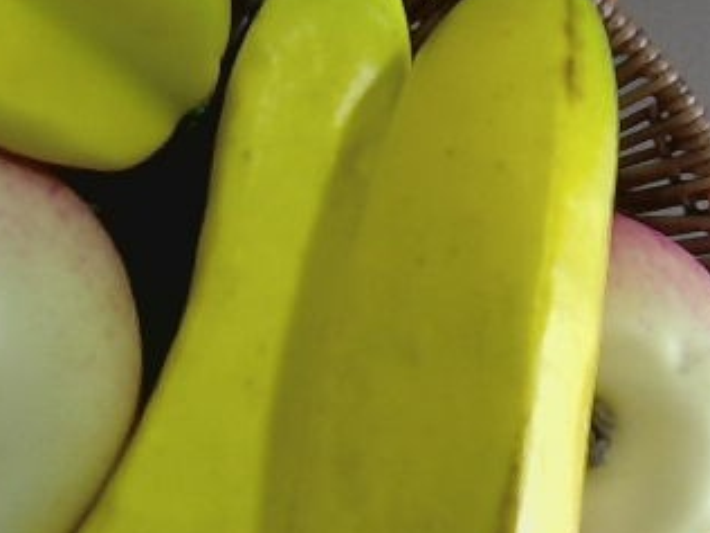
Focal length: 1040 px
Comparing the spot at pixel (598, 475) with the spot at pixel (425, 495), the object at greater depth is the spot at pixel (598, 475).
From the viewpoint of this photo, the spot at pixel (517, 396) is 13.9 centimetres away.
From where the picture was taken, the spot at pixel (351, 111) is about 17.4 centimetres away.
